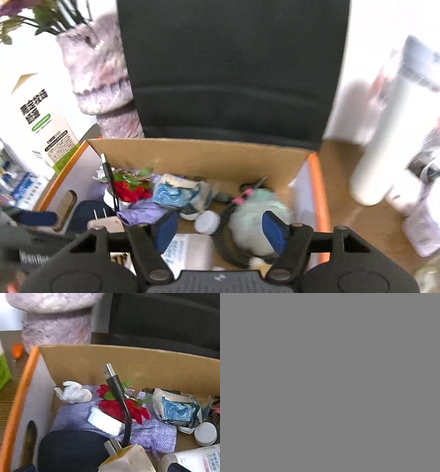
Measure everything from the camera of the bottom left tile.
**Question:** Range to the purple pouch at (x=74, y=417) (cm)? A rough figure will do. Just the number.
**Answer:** 21

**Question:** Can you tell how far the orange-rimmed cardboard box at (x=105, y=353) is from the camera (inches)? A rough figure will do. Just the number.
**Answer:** 9

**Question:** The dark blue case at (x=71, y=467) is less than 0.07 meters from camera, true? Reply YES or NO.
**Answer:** NO

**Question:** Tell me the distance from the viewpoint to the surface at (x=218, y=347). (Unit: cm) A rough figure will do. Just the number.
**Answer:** 26

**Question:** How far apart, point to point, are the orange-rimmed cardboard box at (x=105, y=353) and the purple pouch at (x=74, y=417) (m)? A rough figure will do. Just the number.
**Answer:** 0.08

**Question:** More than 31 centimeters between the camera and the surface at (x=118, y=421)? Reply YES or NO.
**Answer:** NO

